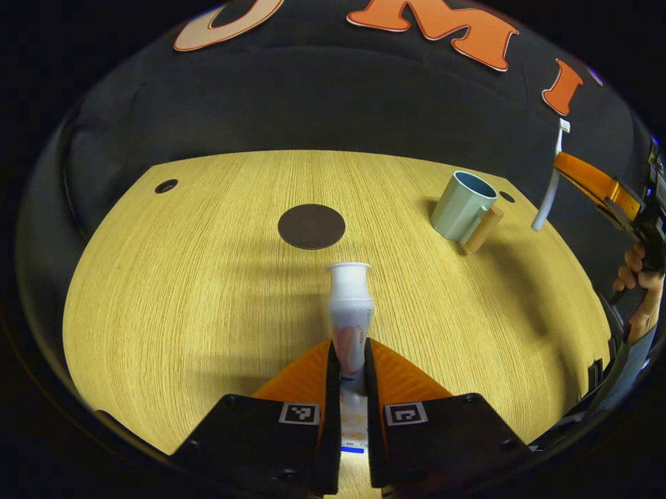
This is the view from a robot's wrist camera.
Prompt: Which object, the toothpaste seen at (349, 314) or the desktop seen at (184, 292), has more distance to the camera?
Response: the desktop

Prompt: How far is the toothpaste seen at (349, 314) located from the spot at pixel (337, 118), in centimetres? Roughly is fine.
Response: ~51 cm

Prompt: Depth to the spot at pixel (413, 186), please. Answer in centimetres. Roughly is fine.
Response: ~43 cm

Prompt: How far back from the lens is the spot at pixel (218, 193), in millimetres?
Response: ~369 mm

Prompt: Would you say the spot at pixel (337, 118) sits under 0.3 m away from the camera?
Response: no

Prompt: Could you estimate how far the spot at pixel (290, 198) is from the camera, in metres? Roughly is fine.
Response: ~0.36 m

